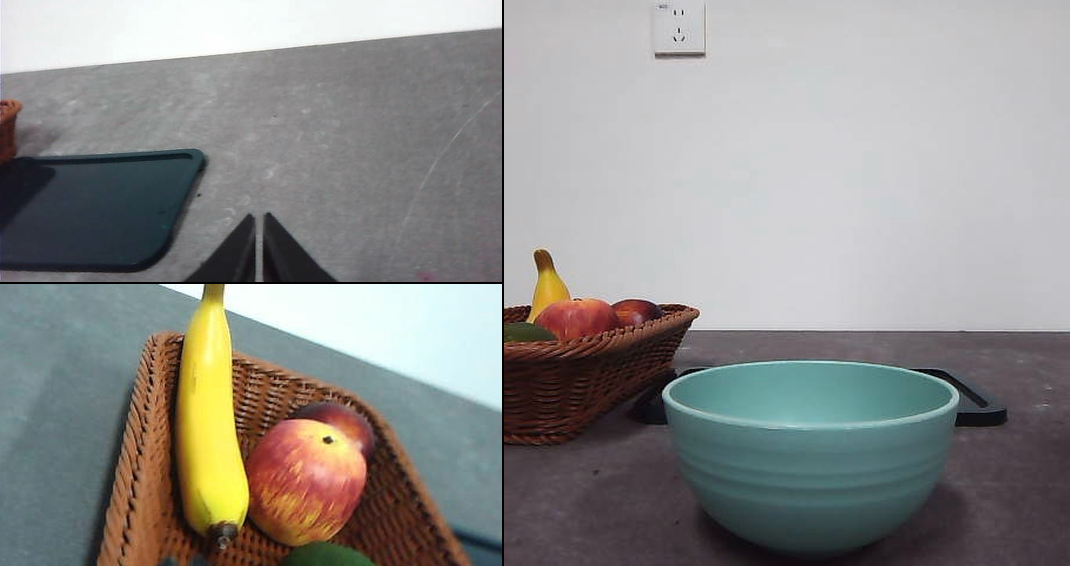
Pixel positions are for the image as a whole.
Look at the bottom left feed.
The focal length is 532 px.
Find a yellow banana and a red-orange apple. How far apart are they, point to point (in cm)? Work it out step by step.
Yellow banana: pixel (208, 407), depth: about 33.8 cm
Red-orange apple: pixel (308, 483), depth: about 29.7 cm
Gap in the image plane: about 7.0 cm
Depth gap = 33.8 - 29.7 = 4.1 cm
Total distance = sqrt(gap in the image plane^2 + depth gap^2) = sqrt(7.0^2 + 4.1^2) = 8.1 cm
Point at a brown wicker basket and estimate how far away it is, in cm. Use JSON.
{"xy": [141, 456], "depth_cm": 25.7}
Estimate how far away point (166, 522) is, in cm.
30.0
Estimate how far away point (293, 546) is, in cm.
33.7
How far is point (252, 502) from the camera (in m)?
0.320
